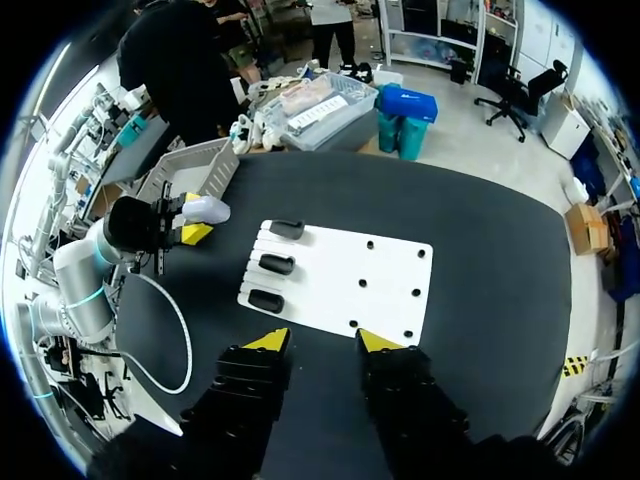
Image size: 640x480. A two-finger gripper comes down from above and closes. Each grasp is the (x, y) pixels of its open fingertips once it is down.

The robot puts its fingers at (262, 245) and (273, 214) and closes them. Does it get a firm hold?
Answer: No

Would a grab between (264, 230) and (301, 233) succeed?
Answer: No

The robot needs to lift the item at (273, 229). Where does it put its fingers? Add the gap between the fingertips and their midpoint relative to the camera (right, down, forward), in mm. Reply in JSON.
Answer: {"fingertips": [[286, 246], [295, 220]], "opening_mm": 48, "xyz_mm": [-56, -31, 351]}

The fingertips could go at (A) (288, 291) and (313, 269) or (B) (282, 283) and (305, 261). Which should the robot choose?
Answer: B

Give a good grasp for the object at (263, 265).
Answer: [[277, 281], [286, 252]]

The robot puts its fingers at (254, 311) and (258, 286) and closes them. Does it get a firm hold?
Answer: Yes

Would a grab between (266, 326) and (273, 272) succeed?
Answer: No

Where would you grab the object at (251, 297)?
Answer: [[265, 316], [273, 287]]

